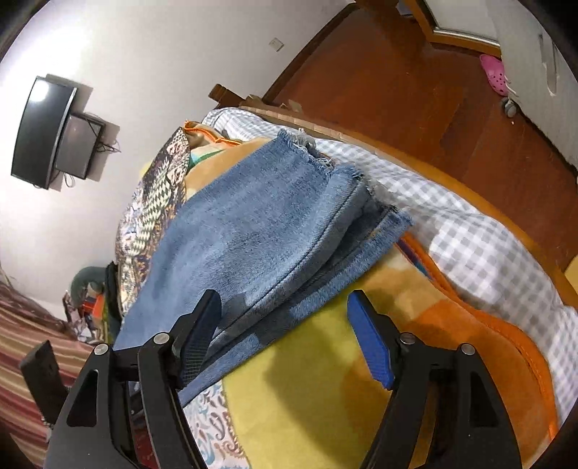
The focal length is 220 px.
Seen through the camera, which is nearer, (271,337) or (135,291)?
(271,337)

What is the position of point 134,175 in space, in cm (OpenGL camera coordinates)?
(-100.7, 44.0, -123.6)

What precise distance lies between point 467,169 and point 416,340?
73.1 cm

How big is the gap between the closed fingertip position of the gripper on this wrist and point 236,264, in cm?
3.8

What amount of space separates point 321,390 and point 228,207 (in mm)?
145

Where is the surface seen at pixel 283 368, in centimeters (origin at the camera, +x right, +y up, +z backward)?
(0.0, -6.7, -10.3)

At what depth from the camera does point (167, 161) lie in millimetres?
465

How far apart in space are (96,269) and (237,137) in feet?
5.773

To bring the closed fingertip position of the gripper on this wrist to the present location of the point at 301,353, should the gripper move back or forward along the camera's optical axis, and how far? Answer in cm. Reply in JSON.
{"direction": "back", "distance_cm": 2.4}

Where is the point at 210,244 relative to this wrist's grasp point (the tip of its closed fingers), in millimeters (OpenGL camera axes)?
(-55, 33, -31)

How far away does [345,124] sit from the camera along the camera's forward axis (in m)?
0.888

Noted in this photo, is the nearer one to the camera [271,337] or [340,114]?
[271,337]

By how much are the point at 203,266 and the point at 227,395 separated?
0.292 feet

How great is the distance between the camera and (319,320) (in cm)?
11.2

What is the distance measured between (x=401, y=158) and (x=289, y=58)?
1549 millimetres

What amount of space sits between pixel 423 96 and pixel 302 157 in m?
0.882

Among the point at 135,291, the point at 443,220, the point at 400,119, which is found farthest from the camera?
the point at 400,119

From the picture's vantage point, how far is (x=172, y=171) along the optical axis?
0.372 meters

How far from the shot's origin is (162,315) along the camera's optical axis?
0.201m

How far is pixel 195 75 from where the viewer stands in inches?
41.01

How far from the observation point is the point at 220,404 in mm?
107

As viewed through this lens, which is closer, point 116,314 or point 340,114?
point 116,314

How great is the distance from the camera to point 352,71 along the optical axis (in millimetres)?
925

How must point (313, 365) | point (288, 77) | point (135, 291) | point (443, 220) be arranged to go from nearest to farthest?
point (313, 365) → point (443, 220) → point (135, 291) → point (288, 77)

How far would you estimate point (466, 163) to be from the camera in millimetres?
503

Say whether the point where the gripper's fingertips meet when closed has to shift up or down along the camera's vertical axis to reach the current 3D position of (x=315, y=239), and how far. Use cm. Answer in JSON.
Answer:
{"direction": "up", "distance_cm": 3.7}

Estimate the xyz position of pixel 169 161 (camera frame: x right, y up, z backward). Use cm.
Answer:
(-26.1, 18.1, -44.7)
